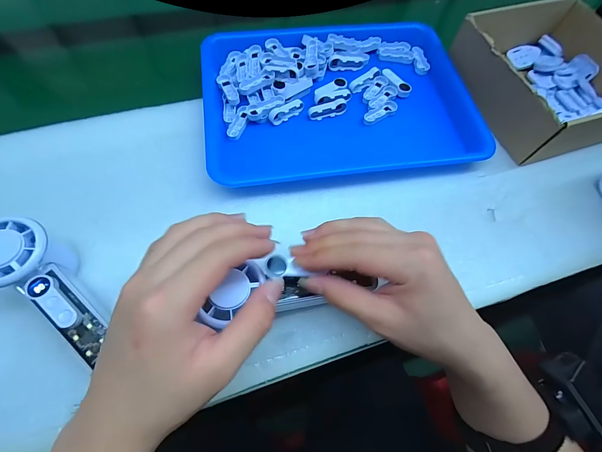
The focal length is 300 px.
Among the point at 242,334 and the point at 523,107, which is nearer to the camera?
the point at 242,334

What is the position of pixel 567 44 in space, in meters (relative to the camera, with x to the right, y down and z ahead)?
(0.400, -0.272, 0.449)

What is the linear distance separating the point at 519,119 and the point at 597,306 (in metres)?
0.313

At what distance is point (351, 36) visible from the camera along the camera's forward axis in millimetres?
433

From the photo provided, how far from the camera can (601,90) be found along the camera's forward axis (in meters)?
0.420

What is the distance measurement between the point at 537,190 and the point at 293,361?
0.342 meters

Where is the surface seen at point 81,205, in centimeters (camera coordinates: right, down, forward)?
(-22.6, -2.1, 30.8)

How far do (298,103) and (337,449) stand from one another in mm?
451

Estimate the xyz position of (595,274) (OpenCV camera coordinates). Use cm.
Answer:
(44.2, 7.3, 45.0)

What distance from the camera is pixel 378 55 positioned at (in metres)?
0.444

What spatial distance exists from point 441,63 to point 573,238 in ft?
0.924

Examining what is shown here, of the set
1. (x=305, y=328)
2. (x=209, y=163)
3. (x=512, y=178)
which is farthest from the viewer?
(x=512, y=178)

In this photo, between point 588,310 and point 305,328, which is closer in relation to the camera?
point 305,328

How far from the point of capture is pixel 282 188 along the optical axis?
1.134 ft

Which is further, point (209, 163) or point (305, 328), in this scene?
point (209, 163)

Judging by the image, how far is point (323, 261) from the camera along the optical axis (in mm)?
215

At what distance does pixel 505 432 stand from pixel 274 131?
1.195 ft

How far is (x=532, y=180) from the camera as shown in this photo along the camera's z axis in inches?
14.22

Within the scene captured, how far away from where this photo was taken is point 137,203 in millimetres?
321

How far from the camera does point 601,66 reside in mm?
415

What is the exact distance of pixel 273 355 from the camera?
0.861ft

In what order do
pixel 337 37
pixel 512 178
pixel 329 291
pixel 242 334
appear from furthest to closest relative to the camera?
pixel 337 37 → pixel 512 178 → pixel 329 291 → pixel 242 334

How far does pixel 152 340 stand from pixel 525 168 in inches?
17.10
